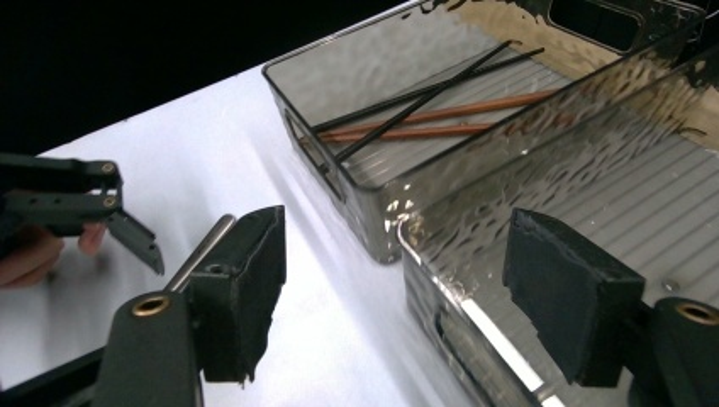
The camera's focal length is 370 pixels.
the spot at pixel (41, 368) camera range: 23.1 cm
the spot at pixel (619, 141) camera range: 23.1 cm
the spot at pixel (560, 82) camera range: 32.5 cm
the spot at pixel (499, 200) camera range: 20.1 cm
the spot at pixel (290, 345) camera range: 21.7 cm
the spot at pixel (472, 185) camera range: 17.6 cm
depth to the spot at pixel (243, 134): 34.8 cm
